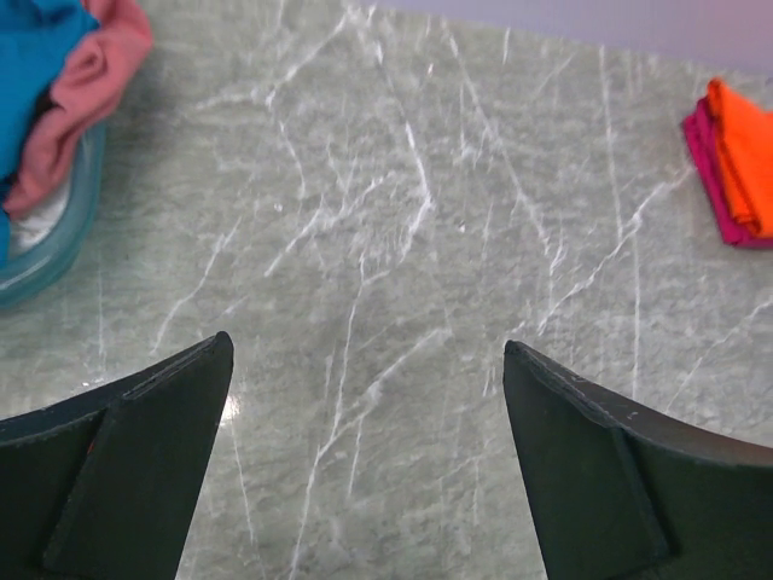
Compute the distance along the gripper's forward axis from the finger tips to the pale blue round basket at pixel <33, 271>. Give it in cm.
9.4 centimeters
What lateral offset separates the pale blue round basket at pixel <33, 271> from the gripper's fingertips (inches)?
Left 7.7 inches
